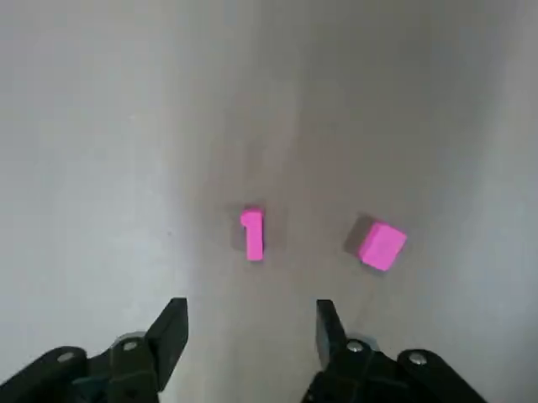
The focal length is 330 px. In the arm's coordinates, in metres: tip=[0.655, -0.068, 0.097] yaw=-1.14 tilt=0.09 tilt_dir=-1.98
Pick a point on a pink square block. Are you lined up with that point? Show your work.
Pink square block: at (382, 245)
Spot straight below the gripper: (254, 251)
Gap right in the picture ≈ 0.097 m
Gap up in the picture ≈ 0.003 m
Picture right, in the arm's axes = (cos(yaw), sin(yaw)) = (cos(-1.14), sin(-1.14)) = (0.418, -0.909)
Picture up, in the arm's axes = (-sin(yaw), cos(yaw)) = (0.909, 0.418)
Move = gap right × picture right + gap up × picture up = 0.097 × (0.418, -0.909) + 0.003 × (0.909, 0.418) = (0.043, -0.087) m
New position = tip + move = (0.655, -0.068) + (0.043, -0.087) = (0.698, -0.155) m
Length of the move = √(0.043² + (-0.087)²) = 0.097 m
Lined up (within 0.02 m)? 0.097 ≥ 0.02, so no
